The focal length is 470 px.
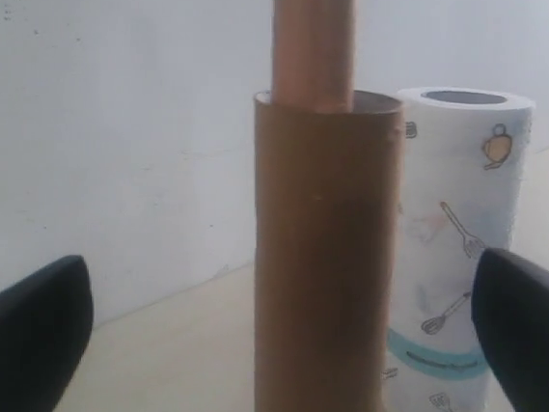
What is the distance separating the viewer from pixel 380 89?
2.102 ft

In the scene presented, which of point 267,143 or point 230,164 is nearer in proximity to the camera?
point 267,143

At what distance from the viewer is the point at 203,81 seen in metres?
0.46

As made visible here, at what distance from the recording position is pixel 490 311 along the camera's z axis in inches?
4.51

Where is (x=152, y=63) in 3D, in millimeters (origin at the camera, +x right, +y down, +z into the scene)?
(-109, -128, 423)

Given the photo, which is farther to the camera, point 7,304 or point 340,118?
point 340,118

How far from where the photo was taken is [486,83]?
81.9 centimetres

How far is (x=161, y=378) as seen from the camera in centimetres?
41.1

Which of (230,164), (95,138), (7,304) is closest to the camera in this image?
(7,304)

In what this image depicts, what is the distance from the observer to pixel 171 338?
46.1 centimetres

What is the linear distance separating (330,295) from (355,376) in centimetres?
3.6

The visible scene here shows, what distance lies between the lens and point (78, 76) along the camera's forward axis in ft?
1.27

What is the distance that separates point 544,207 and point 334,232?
2.470 feet

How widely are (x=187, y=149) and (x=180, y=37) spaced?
10.8 centimetres

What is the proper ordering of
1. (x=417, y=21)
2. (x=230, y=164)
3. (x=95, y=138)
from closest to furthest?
(x=95, y=138) < (x=230, y=164) < (x=417, y=21)

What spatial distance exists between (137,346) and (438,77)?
569 mm

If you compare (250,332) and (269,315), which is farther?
(250,332)

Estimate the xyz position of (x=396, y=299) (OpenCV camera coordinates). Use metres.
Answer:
(0.086, 0.066, 0.337)

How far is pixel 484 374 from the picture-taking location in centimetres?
34.0

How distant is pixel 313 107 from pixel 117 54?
31.6 centimetres

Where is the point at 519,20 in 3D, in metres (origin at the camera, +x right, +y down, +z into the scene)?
(0.432, -0.327, 0.822)

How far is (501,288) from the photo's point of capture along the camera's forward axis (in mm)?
109

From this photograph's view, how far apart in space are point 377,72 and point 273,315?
1.714ft
